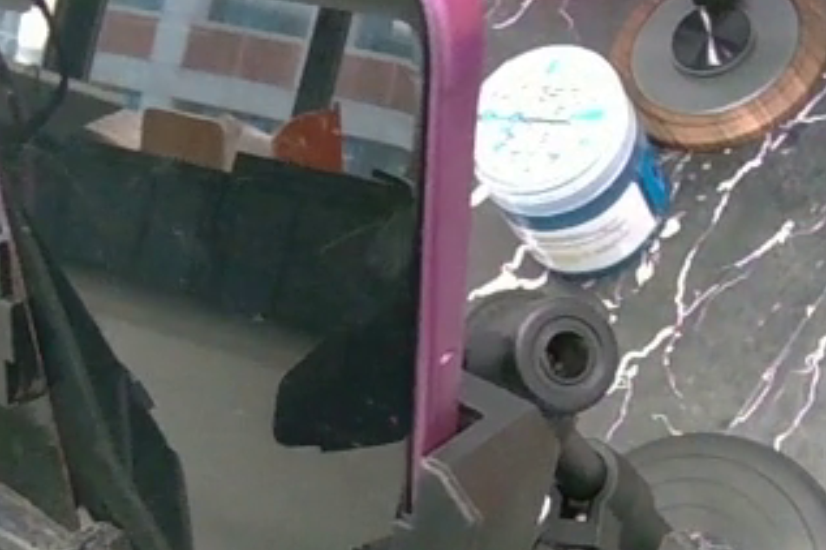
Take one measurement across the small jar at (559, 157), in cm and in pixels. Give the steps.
Physical size: about 9.0 cm
Edges: (522, 52), (600, 271)
Size in pixels = sqrt((600 - 522)^2 + (271 - 52)^2) = 232 px
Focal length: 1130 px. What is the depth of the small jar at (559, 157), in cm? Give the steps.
Distance = focal length * physical size / size in pixels = 1130 * 9.0 / 232 = 43.8 cm
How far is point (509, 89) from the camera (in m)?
0.431
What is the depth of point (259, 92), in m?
0.119
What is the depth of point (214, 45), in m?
0.118
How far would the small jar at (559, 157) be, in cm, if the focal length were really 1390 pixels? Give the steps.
Distance = focal length * physical size / size in pixels = 1390 * 9.0 / 232 = 53.9 cm
